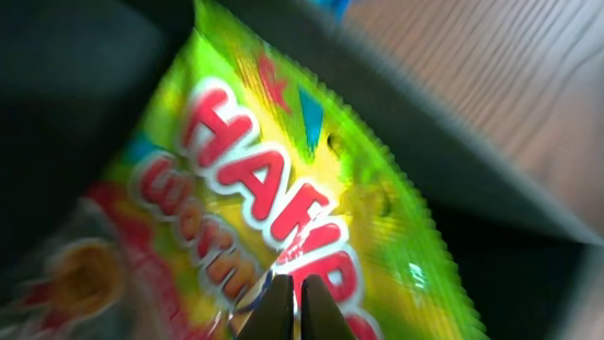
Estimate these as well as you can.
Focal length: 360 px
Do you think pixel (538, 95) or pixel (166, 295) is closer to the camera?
pixel (166, 295)
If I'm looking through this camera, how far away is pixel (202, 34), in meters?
0.102
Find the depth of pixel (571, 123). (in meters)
0.204
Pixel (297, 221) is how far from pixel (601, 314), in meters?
0.206
